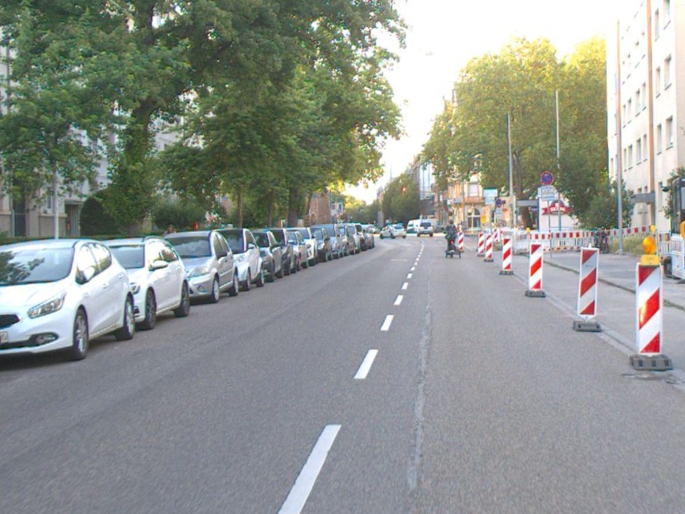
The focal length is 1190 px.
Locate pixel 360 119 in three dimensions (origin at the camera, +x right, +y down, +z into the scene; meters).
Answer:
(1.24, -8.73, 78.82)

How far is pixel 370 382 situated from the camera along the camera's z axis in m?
12.0

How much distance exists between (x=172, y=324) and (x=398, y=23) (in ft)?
81.2

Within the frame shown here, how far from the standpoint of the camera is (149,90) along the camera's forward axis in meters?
35.1

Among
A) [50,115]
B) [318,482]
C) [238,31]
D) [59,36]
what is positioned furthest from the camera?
[238,31]

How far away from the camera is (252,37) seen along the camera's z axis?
1473 inches

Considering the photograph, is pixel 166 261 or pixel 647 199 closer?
pixel 166 261

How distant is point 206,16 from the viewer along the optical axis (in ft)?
115

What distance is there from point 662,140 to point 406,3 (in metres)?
24.3

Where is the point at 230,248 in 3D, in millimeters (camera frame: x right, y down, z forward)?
(-2594, -191, 28318)

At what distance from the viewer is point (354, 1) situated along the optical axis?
3928 cm

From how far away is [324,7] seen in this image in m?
38.9

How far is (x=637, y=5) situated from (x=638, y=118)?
6.63 metres

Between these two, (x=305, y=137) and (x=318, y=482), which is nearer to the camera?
(x=318, y=482)

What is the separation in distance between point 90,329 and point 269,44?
23.4 m

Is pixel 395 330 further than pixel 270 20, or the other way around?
pixel 270 20

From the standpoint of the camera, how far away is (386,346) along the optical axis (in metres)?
15.6

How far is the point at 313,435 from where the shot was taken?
8984 millimetres

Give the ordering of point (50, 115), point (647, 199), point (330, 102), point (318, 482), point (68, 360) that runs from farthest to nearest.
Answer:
point (330, 102)
point (647, 199)
point (50, 115)
point (68, 360)
point (318, 482)

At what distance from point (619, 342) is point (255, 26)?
87.4ft

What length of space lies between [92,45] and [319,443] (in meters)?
24.7

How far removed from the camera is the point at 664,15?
55876 millimetres

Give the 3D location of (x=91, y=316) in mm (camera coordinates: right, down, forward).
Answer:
(-3166, 716, 15463)
